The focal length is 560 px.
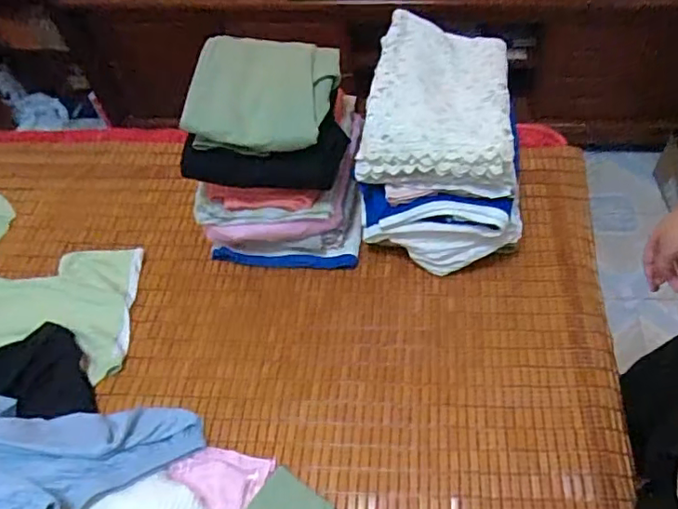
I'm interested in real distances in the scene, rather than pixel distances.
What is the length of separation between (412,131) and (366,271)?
10.59 inches

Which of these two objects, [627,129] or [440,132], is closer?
[440,132]

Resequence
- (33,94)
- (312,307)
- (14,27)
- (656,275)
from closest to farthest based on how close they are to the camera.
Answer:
(656,275) < (312,307) < (14,27) < (33,94)

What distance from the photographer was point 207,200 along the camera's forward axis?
3.129 feet

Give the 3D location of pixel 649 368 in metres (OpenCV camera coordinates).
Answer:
(0.423, 0.156, 0.725)

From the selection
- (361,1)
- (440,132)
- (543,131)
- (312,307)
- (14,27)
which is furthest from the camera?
(14,27)

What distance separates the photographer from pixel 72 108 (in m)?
2.228

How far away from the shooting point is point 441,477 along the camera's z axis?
76.3 cm

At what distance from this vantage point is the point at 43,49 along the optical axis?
1.898 m

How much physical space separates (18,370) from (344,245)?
1.745 ft

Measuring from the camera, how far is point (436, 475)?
768mm

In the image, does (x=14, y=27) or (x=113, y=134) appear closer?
(x=113, y=134)

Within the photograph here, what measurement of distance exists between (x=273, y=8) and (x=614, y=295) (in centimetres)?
126.0

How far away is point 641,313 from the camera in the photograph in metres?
1.516

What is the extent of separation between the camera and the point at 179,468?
806mm

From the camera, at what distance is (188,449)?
81.8cm

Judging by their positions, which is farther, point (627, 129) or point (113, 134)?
point (627, 129)

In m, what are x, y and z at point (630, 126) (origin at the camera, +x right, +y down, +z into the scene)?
(1.042, -0.460, 1.912)

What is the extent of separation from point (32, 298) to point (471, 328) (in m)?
0.733

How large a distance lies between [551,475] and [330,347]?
384mm

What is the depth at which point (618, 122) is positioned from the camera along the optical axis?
1.910m

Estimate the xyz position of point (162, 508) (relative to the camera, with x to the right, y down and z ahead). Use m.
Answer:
(-0.222, 0.323, 0.751)

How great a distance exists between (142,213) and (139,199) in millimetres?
39
